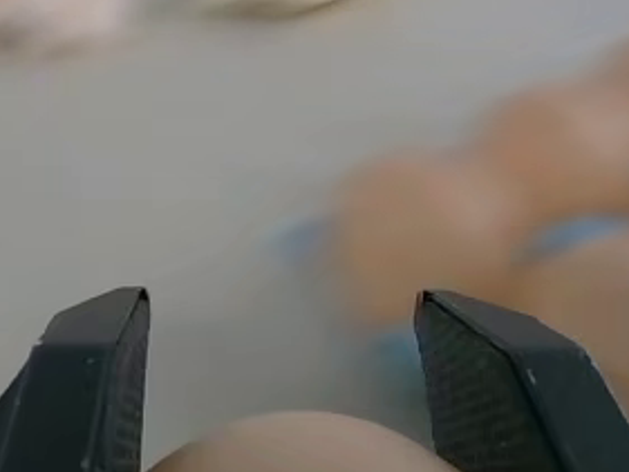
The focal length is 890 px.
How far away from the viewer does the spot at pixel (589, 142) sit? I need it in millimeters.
212 mm

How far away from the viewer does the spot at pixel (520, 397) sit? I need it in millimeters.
75 mm

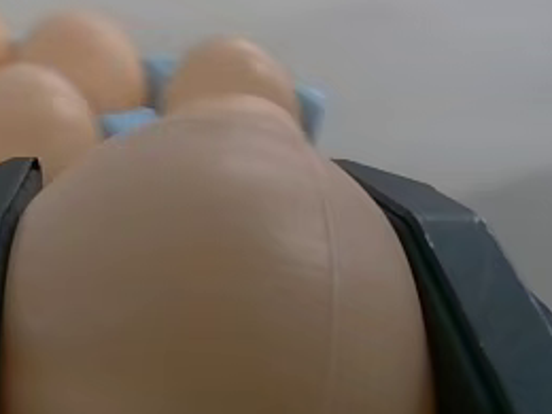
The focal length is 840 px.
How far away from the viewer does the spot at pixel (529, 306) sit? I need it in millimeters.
73 mm

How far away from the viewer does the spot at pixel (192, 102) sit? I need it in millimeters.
241 mm

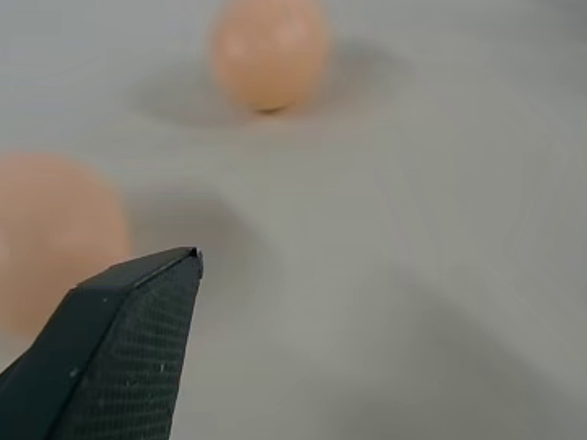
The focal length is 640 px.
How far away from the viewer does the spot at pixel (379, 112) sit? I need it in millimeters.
213 mm

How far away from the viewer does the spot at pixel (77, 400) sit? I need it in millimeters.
65 mm

